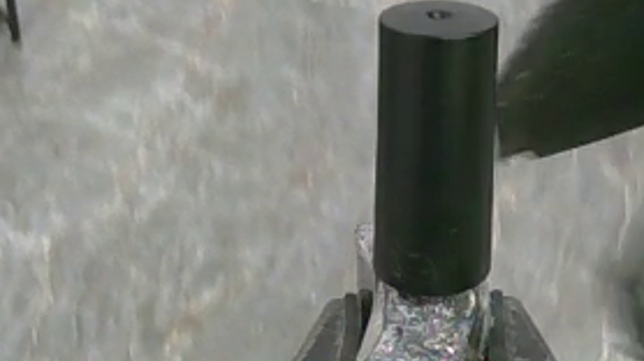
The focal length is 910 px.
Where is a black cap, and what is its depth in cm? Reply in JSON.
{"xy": [436, 47], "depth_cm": 10.2}
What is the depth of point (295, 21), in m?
0.549
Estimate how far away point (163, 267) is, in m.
0.426
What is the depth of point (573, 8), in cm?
13.1
